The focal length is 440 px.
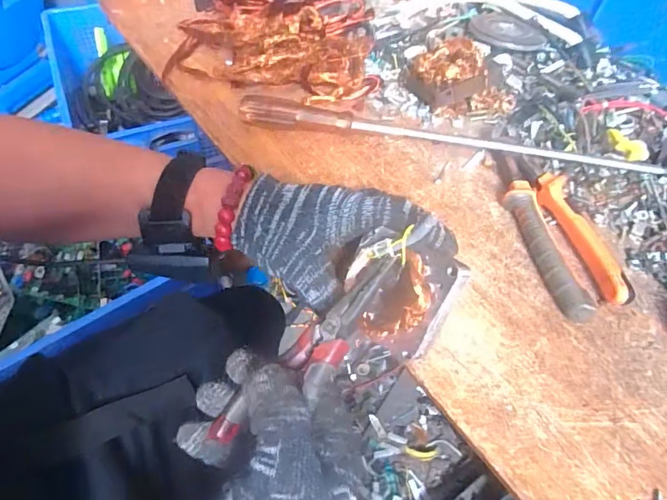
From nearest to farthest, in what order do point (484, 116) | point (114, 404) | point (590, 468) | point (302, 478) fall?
point (302, 478)
point (590, 468)
point (114, 404)
point (484, 116)

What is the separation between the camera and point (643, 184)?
422 mm

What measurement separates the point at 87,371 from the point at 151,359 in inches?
2.36

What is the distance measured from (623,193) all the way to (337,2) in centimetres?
38.3

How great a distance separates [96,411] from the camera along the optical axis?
0.401 m

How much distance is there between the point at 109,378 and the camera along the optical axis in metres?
0.432

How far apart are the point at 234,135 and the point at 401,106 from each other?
0.181m

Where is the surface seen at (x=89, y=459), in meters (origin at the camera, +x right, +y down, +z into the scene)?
(-0.205, 0.177, 0.371)

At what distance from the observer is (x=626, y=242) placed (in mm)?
384

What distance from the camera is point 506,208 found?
0.400m

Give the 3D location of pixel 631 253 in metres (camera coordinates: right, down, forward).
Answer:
(0.255, 0.003, 0.377)

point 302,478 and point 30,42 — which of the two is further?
point 30,42

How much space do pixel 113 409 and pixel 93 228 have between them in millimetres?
188

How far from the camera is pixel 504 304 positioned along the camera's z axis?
0.348 metres

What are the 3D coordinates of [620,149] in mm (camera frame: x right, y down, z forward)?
(280, -98, 430)

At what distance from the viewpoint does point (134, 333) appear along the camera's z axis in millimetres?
487

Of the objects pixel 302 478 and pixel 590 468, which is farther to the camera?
pixel 590 468

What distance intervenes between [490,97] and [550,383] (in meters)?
0.293

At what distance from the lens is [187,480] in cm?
38.2

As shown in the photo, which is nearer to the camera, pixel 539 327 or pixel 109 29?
pixel 539 327

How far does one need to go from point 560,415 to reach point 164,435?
334 mm

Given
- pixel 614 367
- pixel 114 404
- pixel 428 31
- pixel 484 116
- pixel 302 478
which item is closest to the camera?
pixel 302 478

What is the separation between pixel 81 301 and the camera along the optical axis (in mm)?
844
